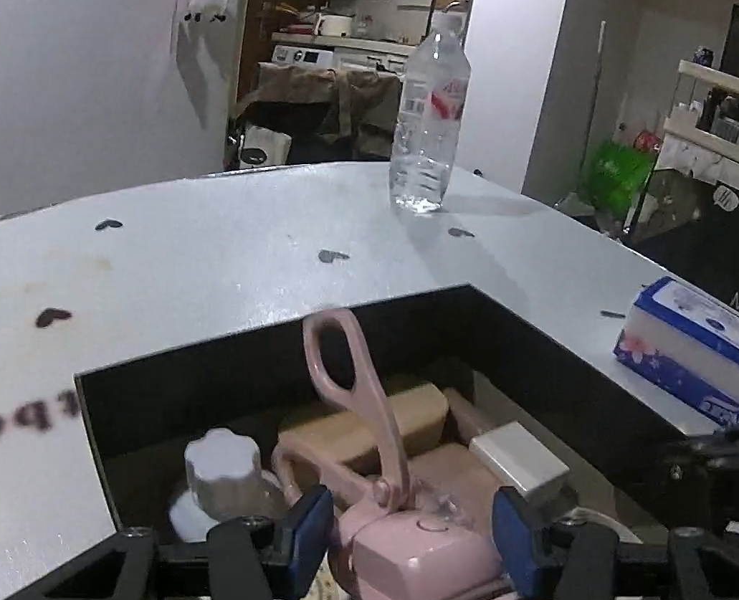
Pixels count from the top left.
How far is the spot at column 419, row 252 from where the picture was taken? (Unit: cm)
about 48.5 cm
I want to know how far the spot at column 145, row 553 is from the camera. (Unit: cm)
about 8.1 cm
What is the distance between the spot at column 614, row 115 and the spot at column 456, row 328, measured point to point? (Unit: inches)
about 79.6 in
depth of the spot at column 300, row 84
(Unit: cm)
about 114.6 cm
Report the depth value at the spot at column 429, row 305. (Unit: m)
about 0.265 m
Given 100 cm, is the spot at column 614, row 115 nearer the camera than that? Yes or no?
no
